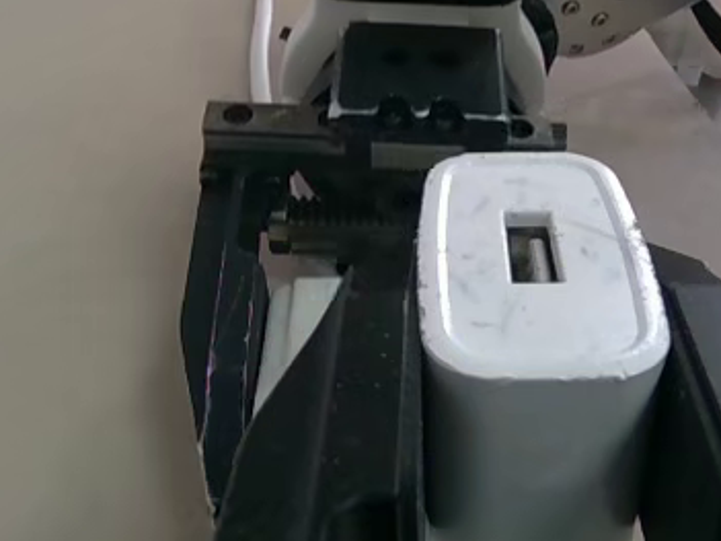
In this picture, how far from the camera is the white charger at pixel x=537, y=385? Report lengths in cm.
6.8 cm
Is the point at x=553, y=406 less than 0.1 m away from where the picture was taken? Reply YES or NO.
YES
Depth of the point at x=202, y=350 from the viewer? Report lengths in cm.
14.5 cm
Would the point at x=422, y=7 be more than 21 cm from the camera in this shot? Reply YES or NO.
NO
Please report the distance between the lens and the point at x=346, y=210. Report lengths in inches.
6.9 in
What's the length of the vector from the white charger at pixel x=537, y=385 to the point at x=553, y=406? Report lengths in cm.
0.3 cm
